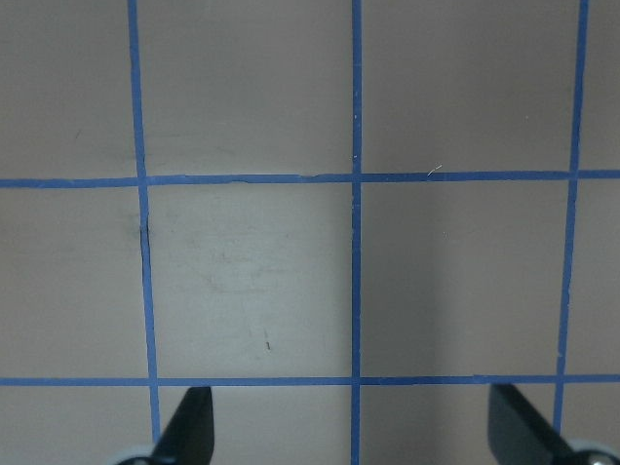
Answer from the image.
**Question:** Distance between the surface at (90, 25) and the surface at (314, 69) please
Report lengths in m. Format: JSON
**Answer:** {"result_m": 0.246}

**Question:** I'd like the distance from the camera to the surface at (237, 272). Report lengths in m. Format: JSON
**Answer:** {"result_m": 0.519}

**Question:** Looking at this photo, what's the depth of the surface at (602, 161) (m)? Format: JSON
**Answer:** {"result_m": 0.494}

